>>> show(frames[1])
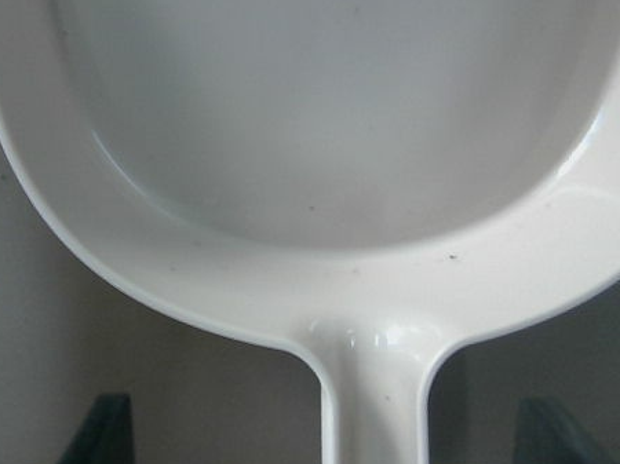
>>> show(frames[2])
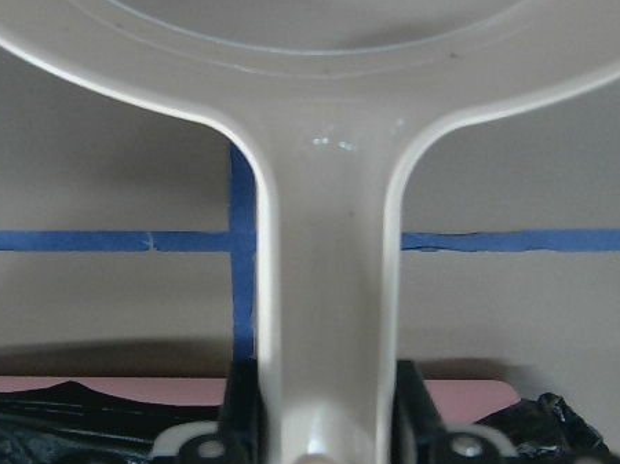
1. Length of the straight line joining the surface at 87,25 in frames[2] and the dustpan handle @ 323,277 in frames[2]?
85 mm.
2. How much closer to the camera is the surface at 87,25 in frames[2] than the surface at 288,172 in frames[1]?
68 mm.
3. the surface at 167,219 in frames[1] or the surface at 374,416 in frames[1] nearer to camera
The surface at 374,416 in frames[1].
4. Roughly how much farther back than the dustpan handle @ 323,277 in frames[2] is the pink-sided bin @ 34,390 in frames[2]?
120 mm.
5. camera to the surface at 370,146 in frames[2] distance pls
142 mm.
